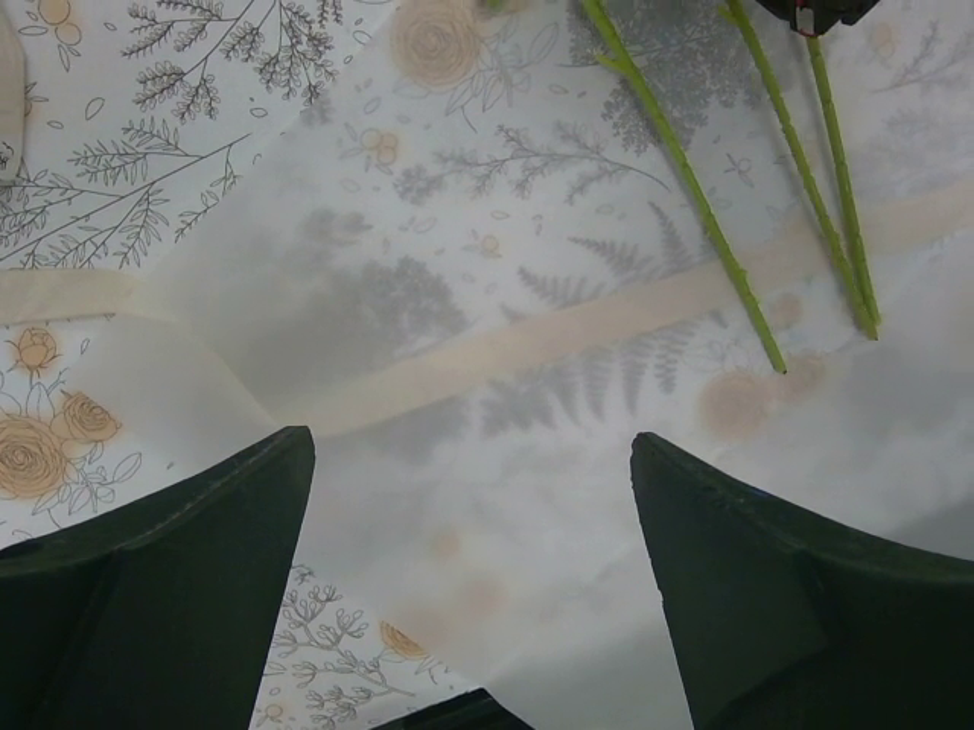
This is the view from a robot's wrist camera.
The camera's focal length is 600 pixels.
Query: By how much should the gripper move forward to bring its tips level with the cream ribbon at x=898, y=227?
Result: The cream ribbon at x=898, y=227: 17.3 cm.
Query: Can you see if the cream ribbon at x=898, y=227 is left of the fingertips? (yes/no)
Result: No
